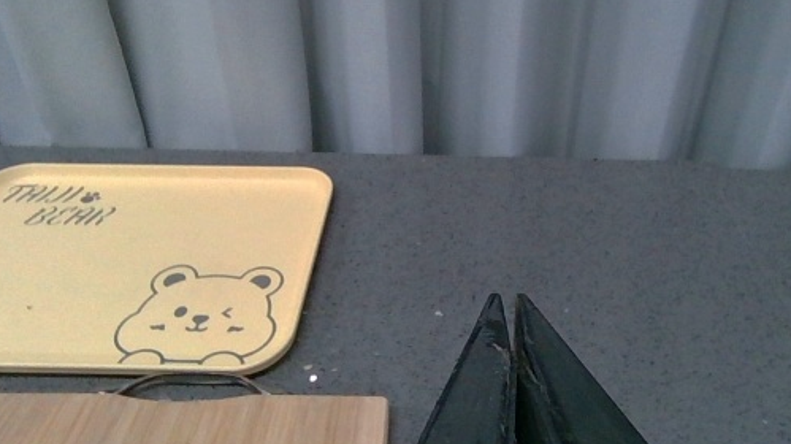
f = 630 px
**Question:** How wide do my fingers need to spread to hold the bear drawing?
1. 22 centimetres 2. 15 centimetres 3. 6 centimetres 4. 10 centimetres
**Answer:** 4

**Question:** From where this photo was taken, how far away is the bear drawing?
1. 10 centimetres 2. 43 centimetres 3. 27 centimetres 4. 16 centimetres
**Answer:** 2

